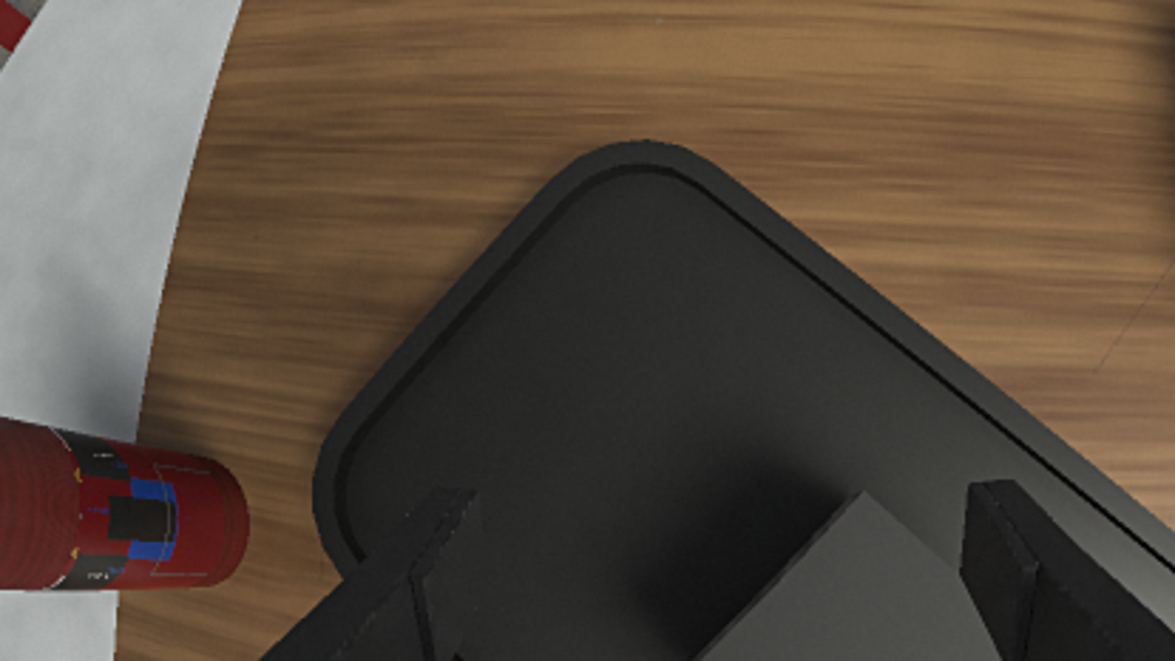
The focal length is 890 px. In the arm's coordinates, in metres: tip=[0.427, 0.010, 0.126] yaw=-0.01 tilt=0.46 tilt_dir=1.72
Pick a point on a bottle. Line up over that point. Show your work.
Bottle: at (41, 506)
Spot straight below the gripper: (760, 528)
Gap right in the picture ≈ -0.169 m
Gap up in the picture ≈ -0.005 m (measured in the arm's xy plane; from this camera angle, the point appears above the landing spot)
Picture right, in the arm's axes = (cos(yaw), sin(yaw)) = (cos(-0.01), sin(-0.01)) = (1.000, -0.010)
Picture up, in the arm's axes = (-sin(yaw), cos(yaw)) = (0.010, 1.000)
Move = gap right * picture right + gap up * picture up = -0.169 * (1.000, -0.010) + (-0.005) * (0.010, 1.000) = (-0.169, -0.003) m
Target = tip + move = (0.427, 0.010) + (-0.169, -0.003) = (0.258, 0.007) m
Distance to move = sqrt((-0.169)^2 + (-0.003)^2) = 0.169 m
Already lined up (within 0.02 m)? 0.169 >= 0.02, so no
